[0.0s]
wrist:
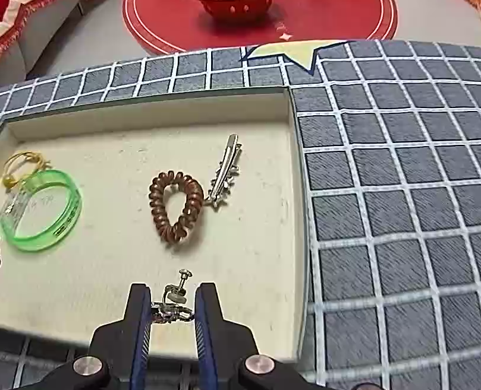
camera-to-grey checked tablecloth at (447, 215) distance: 9.6 inches
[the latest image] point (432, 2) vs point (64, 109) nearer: point (64, 109)
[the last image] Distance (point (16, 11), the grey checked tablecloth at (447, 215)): 61.9 inches
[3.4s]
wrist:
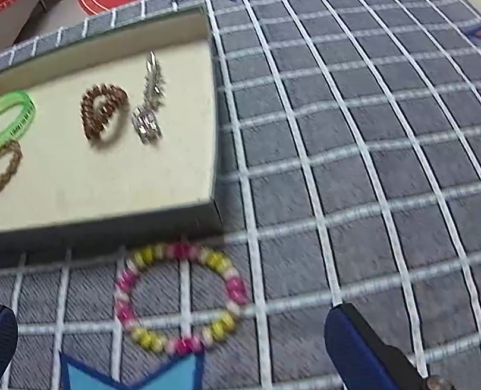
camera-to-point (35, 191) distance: 9.7 inches
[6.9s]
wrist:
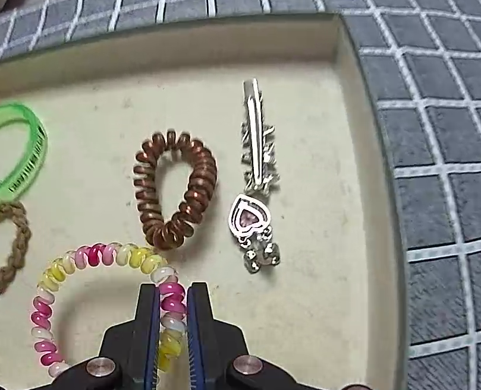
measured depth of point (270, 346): 5.6 inches
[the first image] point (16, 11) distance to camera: 45.1 inches
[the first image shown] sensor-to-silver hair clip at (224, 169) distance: 10.8 inches
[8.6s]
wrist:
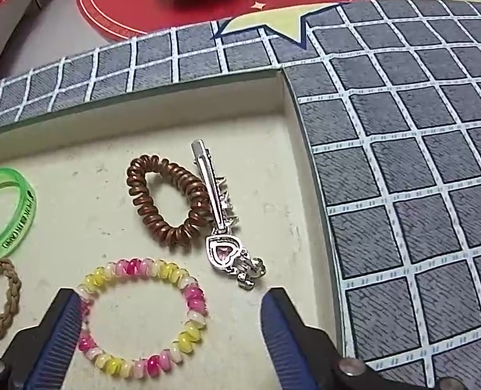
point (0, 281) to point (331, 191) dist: 8.4 inches
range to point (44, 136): 9.4 inches
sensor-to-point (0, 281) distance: 7.6 inches
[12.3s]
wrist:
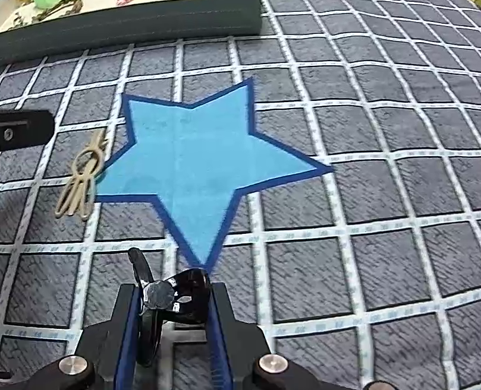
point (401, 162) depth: 7.5 inches
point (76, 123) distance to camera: 8.3 inches
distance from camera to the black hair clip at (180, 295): 4.5 inches
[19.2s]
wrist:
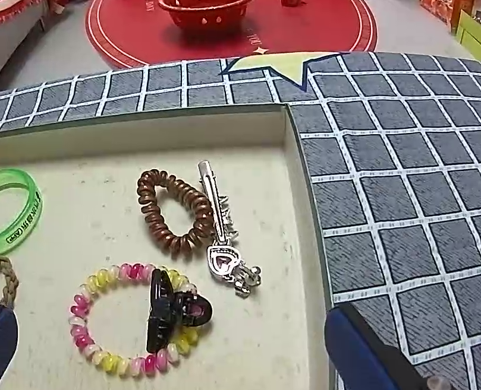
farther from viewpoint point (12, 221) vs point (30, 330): point (12, 221)
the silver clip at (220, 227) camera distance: 8.4 inches
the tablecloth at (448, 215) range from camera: 8.9 inches
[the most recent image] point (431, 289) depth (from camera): 7.5 inches
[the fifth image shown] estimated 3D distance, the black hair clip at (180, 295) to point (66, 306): 2.5 inches
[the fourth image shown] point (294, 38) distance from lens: 11.4 inches
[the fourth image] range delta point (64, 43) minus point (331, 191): 47.8 inches
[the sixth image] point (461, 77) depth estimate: 13.2 inches
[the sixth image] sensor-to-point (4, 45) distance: 50.2 inches
